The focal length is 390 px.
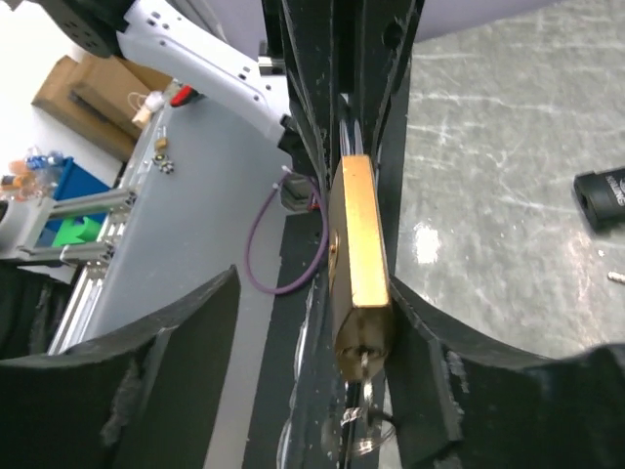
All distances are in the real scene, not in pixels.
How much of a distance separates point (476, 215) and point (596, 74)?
8.92 inches

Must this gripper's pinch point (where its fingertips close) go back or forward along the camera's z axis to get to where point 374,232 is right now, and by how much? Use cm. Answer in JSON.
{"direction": "back", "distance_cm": 4.4}

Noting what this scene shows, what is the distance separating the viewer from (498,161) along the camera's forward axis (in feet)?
1.511

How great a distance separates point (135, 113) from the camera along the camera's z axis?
2.203m

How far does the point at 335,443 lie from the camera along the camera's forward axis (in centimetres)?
39.6

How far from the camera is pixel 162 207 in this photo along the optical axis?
71.7cm

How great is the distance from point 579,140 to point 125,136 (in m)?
2.445

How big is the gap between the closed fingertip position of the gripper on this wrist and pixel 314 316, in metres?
0.334

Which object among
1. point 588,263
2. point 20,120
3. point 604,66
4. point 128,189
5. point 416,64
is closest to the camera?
point 588,263

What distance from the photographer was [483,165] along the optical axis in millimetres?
467

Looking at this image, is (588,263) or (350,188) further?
(588,263)

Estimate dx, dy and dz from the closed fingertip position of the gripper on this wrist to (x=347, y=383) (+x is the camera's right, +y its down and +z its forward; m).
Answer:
(0.035, 0.147, 0.271)

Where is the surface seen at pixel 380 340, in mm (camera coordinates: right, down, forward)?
(17, 30, 106)

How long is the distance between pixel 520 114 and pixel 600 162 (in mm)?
111

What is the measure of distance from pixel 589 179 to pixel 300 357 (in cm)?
36.3

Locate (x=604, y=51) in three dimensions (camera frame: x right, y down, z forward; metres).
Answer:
(0.347, -0.221, 0.464)

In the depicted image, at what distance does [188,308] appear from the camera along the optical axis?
0.335 ft

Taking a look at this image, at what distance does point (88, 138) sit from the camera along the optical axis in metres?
2.216

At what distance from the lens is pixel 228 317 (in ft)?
0.431

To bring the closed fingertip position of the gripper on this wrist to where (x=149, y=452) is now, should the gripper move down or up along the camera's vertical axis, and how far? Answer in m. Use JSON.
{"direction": "down", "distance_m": 0.026}

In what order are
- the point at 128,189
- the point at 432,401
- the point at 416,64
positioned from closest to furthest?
the point at 432,401, the point at 416,64, the point at 128,189

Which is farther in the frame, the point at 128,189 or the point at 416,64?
the point at 128,189

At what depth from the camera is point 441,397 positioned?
6.8cm

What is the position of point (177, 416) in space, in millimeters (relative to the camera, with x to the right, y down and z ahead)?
(-33, 42, 87)

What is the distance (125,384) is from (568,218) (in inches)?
17.47

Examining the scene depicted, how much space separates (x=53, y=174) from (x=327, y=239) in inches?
72.30
